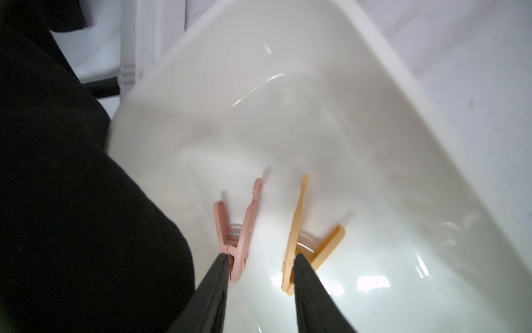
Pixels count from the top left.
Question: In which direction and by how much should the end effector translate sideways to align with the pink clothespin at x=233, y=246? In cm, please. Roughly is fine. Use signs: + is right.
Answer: -2

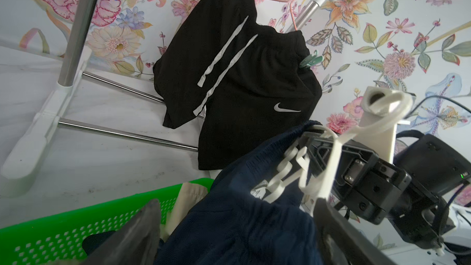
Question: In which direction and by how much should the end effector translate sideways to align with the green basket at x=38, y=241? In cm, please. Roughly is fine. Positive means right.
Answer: -22

